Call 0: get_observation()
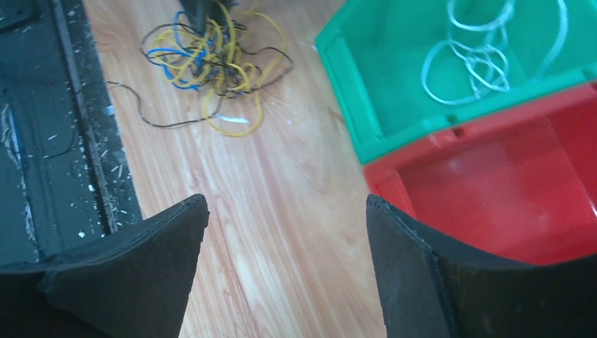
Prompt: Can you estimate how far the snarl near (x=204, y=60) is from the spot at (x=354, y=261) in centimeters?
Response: 23.4cm

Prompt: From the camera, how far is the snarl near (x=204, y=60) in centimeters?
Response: 29.4cm

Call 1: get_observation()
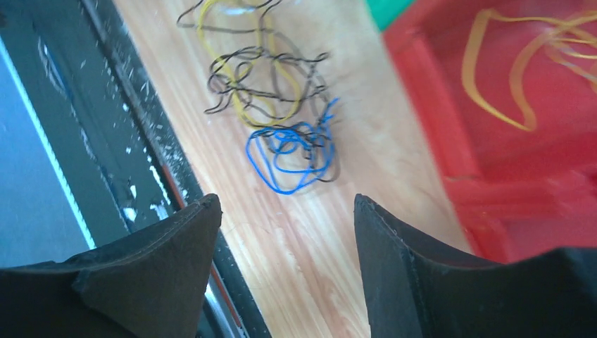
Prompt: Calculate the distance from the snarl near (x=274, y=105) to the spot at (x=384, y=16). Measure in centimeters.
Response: 11.0cm

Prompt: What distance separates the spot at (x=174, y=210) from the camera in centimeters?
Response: 30.3cm

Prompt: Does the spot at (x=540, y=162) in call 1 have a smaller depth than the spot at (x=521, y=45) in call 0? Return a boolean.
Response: True

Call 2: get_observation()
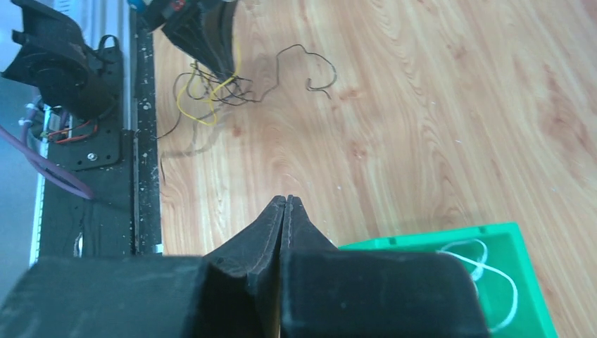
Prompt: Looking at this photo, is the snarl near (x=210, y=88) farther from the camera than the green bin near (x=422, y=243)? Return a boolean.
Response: True

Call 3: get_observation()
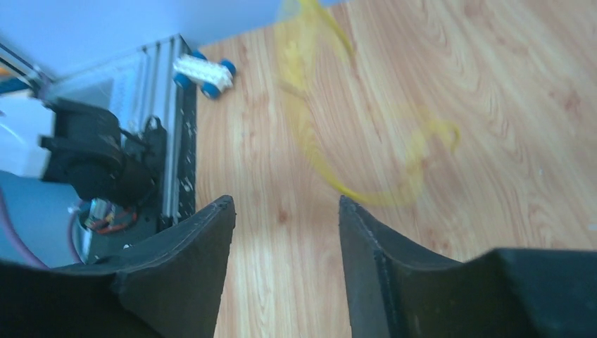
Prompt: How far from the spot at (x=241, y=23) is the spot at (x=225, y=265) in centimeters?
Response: 53.7cm

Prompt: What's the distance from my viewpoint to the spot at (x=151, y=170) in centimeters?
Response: 41.8cm

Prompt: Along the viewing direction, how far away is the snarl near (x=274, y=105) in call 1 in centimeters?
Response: 25.9cm

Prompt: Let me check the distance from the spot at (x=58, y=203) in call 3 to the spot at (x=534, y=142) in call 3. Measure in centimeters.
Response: 63.6cm

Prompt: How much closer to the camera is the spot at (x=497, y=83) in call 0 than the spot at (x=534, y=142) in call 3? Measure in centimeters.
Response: 6.6cm

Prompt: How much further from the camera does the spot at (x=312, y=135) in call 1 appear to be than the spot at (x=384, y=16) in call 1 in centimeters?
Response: 6.0cm

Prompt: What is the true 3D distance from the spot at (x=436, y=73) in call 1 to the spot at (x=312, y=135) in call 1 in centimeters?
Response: 10.5cm

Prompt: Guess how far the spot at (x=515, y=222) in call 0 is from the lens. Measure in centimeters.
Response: 24.7cm

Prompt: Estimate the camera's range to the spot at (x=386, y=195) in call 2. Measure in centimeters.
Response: 38.8cm

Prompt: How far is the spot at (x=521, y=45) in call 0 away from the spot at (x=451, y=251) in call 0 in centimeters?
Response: 26.1cm

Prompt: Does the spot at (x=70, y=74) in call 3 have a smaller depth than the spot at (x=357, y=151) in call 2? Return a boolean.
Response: False

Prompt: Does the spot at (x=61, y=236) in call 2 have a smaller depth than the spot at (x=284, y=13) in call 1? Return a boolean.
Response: False

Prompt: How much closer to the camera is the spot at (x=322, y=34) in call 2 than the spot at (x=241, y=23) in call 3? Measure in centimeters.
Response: 9.1cm

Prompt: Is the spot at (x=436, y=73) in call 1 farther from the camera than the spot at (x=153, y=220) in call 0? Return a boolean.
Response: True

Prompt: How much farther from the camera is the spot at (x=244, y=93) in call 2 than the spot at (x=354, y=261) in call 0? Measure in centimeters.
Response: 19.1cm

